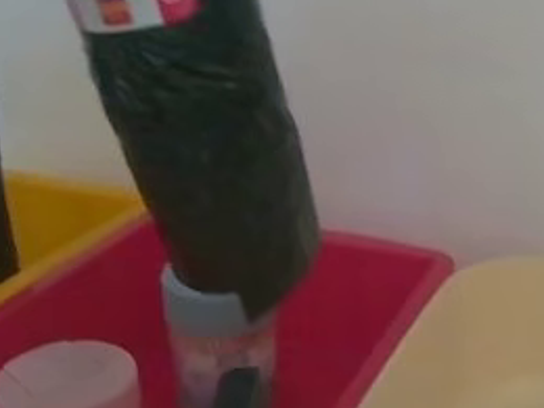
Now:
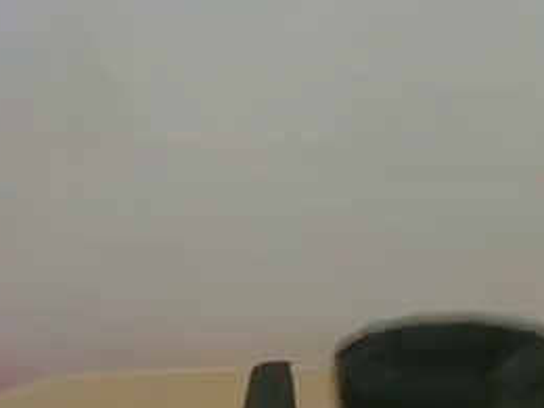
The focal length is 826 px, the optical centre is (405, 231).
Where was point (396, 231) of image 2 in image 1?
out of view
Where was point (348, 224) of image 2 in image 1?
out of view
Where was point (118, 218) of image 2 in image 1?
out of view
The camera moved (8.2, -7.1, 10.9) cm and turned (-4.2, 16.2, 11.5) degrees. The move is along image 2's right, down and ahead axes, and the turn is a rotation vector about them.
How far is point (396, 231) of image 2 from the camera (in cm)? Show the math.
In image 1: out of view, so can't triangulate
Depth by eye ≈ 32.1 cm
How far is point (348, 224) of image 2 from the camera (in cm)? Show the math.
In image 1: out of view, so can't triangulate
Depth by eye ≈ 31.9 cm
